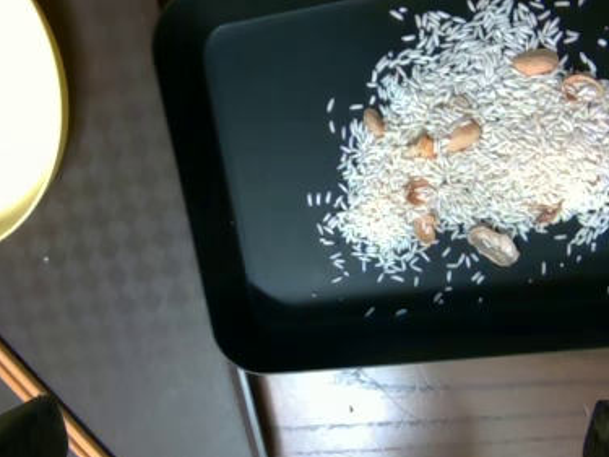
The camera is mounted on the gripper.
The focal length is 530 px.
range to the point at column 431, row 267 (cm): 28
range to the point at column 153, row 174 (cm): 30
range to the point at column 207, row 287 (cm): 28
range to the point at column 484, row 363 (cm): 29
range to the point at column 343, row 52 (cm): 27
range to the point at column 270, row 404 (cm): 32
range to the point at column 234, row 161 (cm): 29
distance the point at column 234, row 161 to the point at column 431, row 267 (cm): 12
